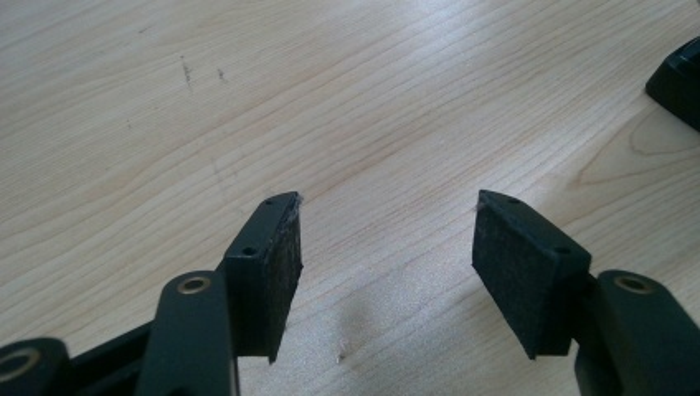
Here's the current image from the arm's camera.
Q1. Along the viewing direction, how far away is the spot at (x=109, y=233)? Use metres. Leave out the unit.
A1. 0.181

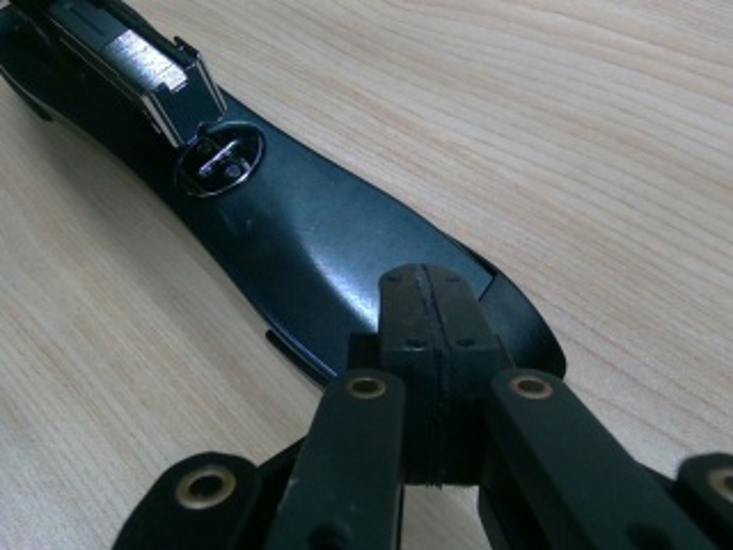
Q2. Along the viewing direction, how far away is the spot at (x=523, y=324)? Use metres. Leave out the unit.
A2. 0.108

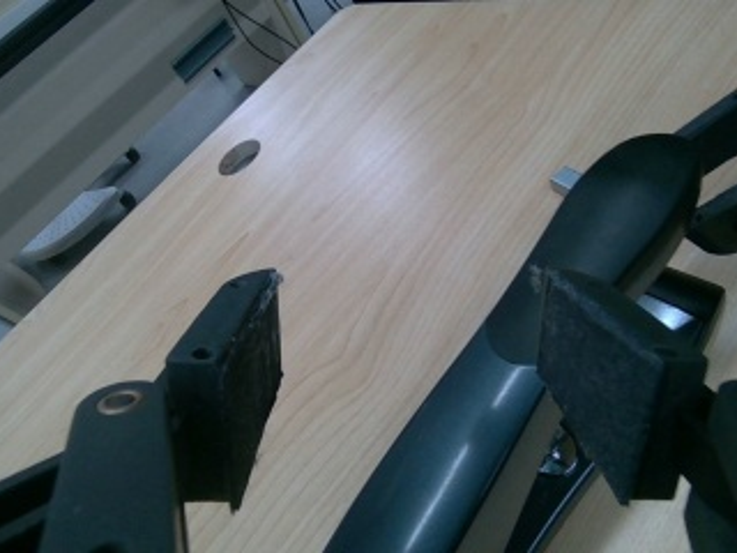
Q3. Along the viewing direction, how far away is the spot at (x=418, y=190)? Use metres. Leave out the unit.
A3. 0.354

